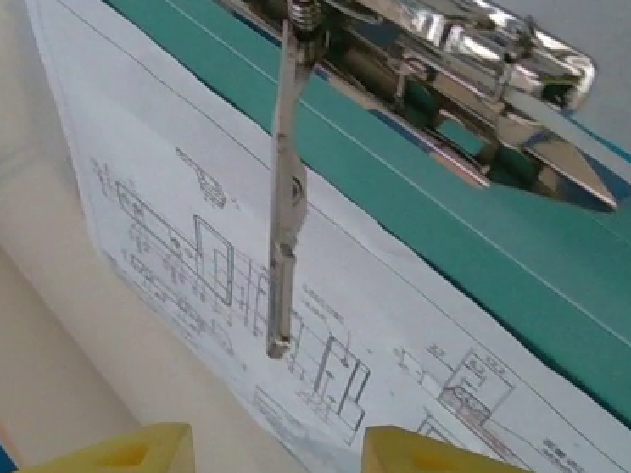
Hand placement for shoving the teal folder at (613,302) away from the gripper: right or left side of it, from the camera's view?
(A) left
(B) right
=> (A)
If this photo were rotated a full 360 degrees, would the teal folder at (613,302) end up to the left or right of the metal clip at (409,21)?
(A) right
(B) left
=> (A)
